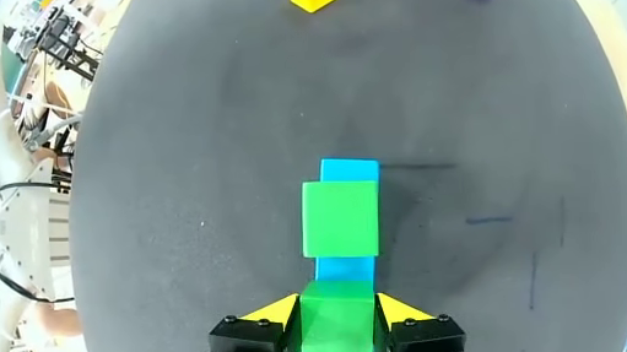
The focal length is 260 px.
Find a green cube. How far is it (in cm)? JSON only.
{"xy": [340, 209], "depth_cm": 10.1}
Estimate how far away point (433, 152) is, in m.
0.160
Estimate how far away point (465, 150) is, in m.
0.159
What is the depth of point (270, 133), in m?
0.165
